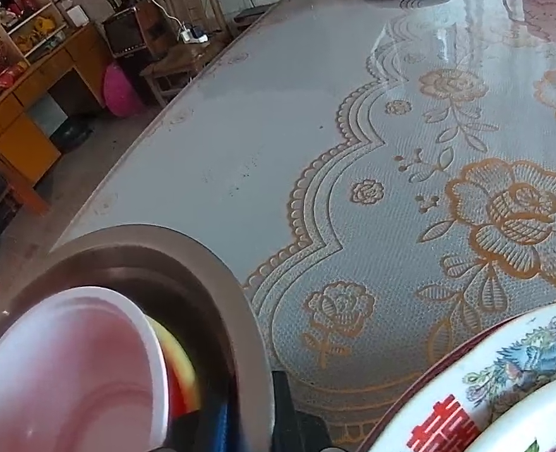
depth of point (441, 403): 9.8 centimetres
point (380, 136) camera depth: 25.4 centimetres
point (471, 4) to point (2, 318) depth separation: 22.8 centimetres
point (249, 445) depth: 8.4 centimetres
